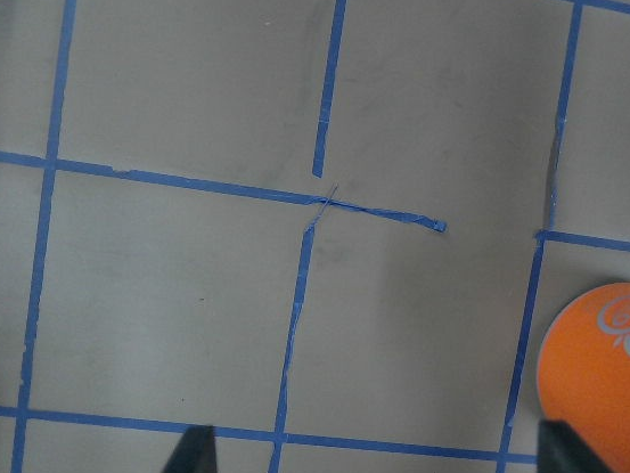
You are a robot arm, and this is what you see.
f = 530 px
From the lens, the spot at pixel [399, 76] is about 52 cm away.
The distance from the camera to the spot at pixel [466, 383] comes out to 54 cm.
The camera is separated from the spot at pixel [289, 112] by 51 cm.
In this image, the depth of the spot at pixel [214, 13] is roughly 50 cm.
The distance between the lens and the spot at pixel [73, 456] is 52 cm.
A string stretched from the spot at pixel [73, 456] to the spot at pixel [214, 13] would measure 44 cm.
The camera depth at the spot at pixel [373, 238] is 53 cm.
